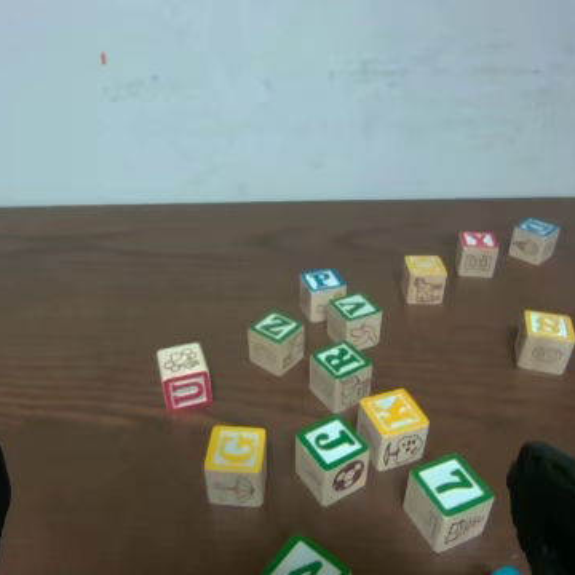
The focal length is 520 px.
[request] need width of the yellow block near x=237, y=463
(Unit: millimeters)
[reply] 31 mm
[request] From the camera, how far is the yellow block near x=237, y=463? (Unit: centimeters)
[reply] 27.0 cm
